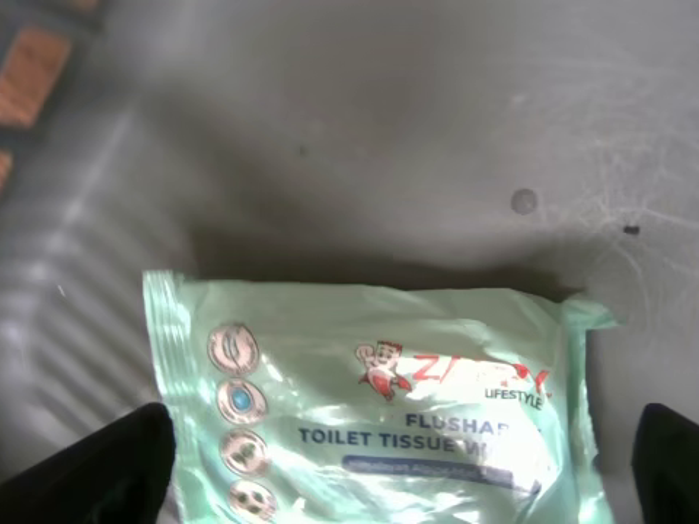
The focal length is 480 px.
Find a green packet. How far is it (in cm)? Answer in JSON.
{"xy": [379, 405], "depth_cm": 11.6}
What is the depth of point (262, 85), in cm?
13.2
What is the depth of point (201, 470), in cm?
13.1
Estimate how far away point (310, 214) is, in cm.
13.6
